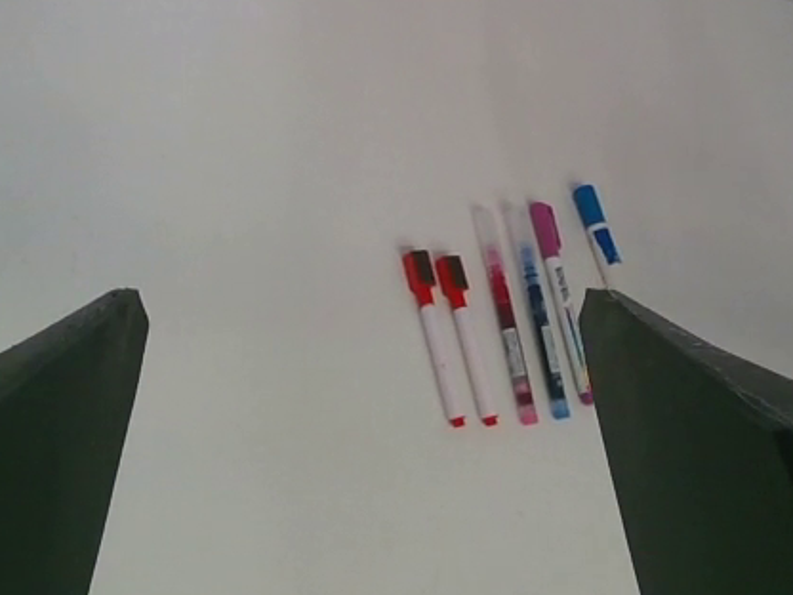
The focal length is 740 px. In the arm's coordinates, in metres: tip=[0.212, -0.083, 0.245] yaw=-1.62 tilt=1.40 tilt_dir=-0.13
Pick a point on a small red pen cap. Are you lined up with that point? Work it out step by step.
Small red pen cap: pixel (416, 262)
Going straight down, the gripper lands at: (141, 487)
Error right in the picture ≈ 0.142 m
Error up in the picture ≈ 0.137 m
Picture right, in the arm's axes = (cos(yaw), sin(yaw)) = (cos(-1.62), sin(-1.62)) = (-0.049, -0.999)
Picture up, in the arm's axes = (-sin(yaw), cos(yaw)) = (0.999, -0.049)
Move = error right × picture right + error up × picture up = 0.142 × (-0.049, -0.999) + 0.137 × (0.999, -0.049) = (0.130, -0.149) m
New position = tip + move = (0.212, -0.083) + (0.130, -0.149) = (0.342, -0.232) m
Length of the move = √(0.130² + (-0.149)²) = 0.198 m
Lined up (within 0.02 m)? 0.198 ≥ 0.02, so no
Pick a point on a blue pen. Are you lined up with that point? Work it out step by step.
Blue pen: pixel (519, 225)
Going straight down, the gripper lands at: (141, 487)
Error right in the picture ≈ 0.230 m
Error up in the picture ≈ 0.187 m
Picture right, in the arm's axes = (cos(yaw), sin(yaw)) = (cos(-1.62), sin(-1.62)) = (-0.049, -0.999)
Picture up, in the arm's axes = (-sin(yaw), cos(yaw)) = (0.999, -0.049)
Move = error right × picture right + error up × picture up = 0.230 × (-0.049, -0.999) + 0.187 × (0.999, -0.049) = (0.176, -0.239) m
New position = tip + move = (0.212, -0.083) + (0.176, -0.239) = (0.388, -0.322) m
Length of the move = √(0.176² + (-0.239)²) = 0.297 m
Lined up (within 0.02 m)? 0.297 ≥ 0.02, so no
